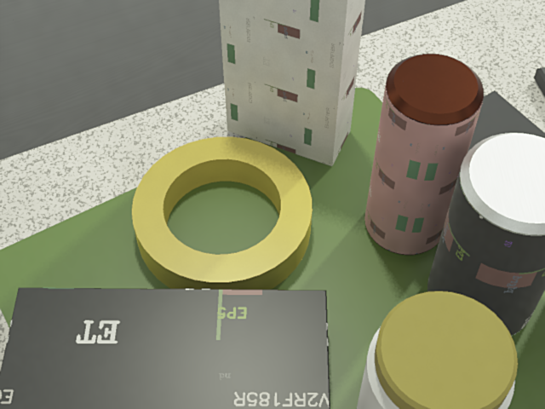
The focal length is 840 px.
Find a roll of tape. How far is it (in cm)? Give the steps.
Pixel: (214, 168)
Endpoints: (132, 213), (311, 213)
Size in pixels = 311 - 132 = 179 px
True size ~ 11.4 cm
Distance = focal length * true size / size in pixels = 840 * 11.4 / 179 = 53.5 cm
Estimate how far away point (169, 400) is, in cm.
44.8
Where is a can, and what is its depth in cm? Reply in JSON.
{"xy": [421, 150], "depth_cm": 45.9}
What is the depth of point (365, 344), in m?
0.509
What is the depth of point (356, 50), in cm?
53.7
